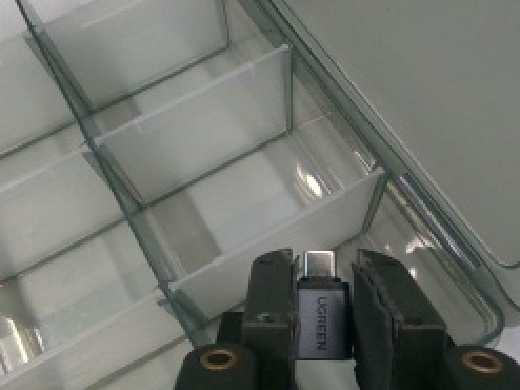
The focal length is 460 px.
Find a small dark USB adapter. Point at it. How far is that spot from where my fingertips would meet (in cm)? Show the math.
Where the fingertips would meet: at (313, 288), depth ≈ 11.2 cm
Small dark USB adapter: at (323, 291), depth ≈ 9.2 cm
Ahead = object depth - fingertip depth = 9.2 - 11.2 = -2.0 cm
Right of the fingertips ≈ 0.0 cm
Down from the fingertips ≈ -0.1 cm
Total distance = sqrt(ahead^2 + right^2 + down^2) = sqrt((-2.0)^2 + 0.0^2 + (-0.1)^2) = 2.0 cm
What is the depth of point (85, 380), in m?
0.131
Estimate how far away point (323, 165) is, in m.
0.165
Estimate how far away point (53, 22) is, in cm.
14.1
